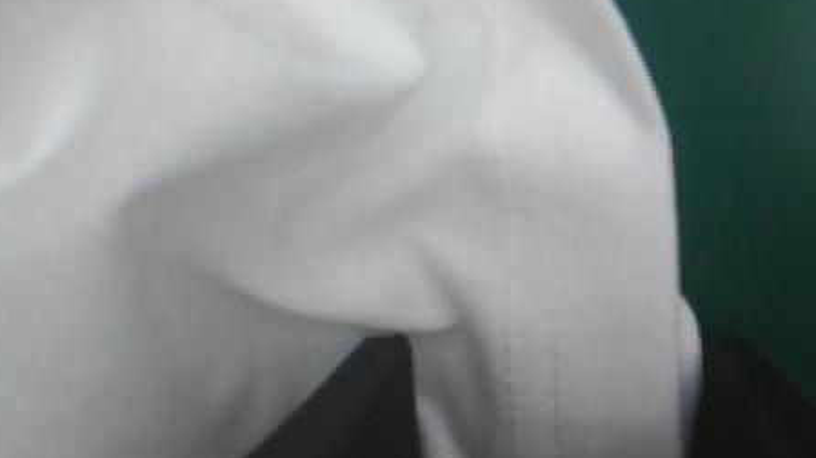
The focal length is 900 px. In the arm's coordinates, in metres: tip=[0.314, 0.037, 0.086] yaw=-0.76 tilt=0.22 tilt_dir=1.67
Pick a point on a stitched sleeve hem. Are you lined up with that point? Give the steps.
Stitched sleeve hem: pixel (540, 317)
Spot straight below the gripper: (547, 400)
Offset right in the image ≈ -0.001 m
Offset up in the image ≈ 0.013 m
Image right, in the arm's axes = (cos(yaw), sin(yaw)) = (cos(-0.76), sin(-0.76)) = (0.725, -0.689)
Image up, in the arm's axes = (-sin(yaw), cos(yaw)) = (0.689, 0.725)
Move = offset right × image right + offset up × image up = -0.001 × (0.725, -0.689) + 0.013 × (0.689, 0.725) = (0.008, 0.010) m
New position = tip + move = (0.314, 0.037) + (0.008, 0.010) = (0.322, 0.047) m
Distance to move = √(0.008² + 0.010²) = 0.013 m
Lined up (within 0.02 m)? 0.013 < 0.02, so yes
